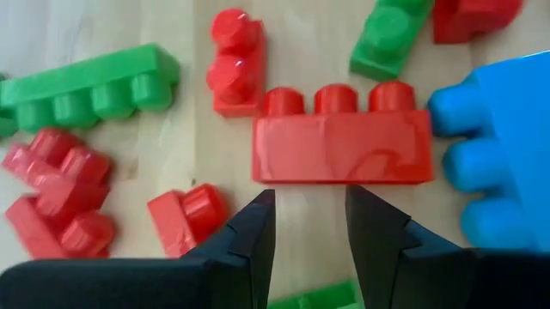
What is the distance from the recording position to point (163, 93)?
19.2 centimetres

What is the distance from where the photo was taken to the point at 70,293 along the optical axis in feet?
0.12

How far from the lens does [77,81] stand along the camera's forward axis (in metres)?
0.19

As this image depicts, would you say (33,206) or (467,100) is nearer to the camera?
(467,100)

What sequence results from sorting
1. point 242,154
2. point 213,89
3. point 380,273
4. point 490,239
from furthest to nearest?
point 242,154
point 213,89
point 490,239
point 380,273

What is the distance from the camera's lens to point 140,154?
20.7cm

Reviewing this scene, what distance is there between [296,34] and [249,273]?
180 mm

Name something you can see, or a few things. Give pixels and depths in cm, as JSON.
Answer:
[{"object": "red three-stud block", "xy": [342, 136], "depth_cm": 15.0}]

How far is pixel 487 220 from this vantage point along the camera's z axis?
0.440ft

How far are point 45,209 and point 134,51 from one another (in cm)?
12.0

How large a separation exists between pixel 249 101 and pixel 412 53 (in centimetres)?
11.1

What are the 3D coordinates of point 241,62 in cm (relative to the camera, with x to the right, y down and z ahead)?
(-2.1, -5.6, 16.3)

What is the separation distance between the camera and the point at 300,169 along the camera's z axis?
151 mm

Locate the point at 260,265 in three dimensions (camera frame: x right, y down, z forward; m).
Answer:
(-0.004, 0.029, 0.075)

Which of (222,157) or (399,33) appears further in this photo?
(222,157)

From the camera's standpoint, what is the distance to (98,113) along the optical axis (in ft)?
0.64

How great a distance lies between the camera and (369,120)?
0.486 feet

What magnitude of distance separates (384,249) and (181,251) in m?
0.12
